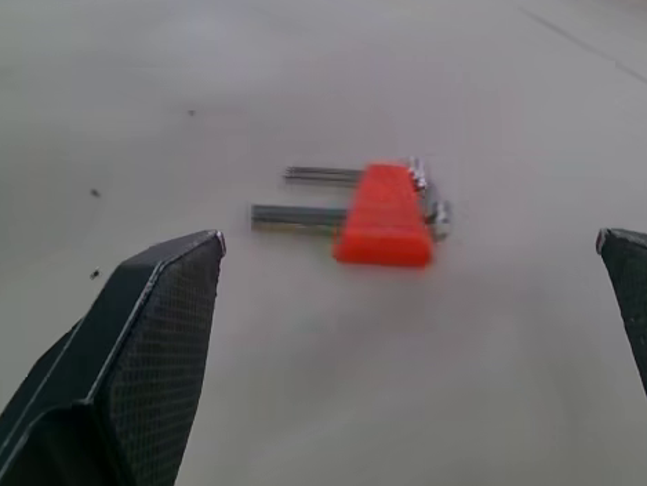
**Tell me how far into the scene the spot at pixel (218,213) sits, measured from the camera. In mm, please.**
The depth is 190 millimetres.

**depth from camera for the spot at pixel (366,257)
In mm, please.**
About 172 millimetres from the camera.

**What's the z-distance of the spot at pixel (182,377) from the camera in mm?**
Looks like 80 millimetres.

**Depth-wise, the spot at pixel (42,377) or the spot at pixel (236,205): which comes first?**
Should be the spot at pixel (42,377).

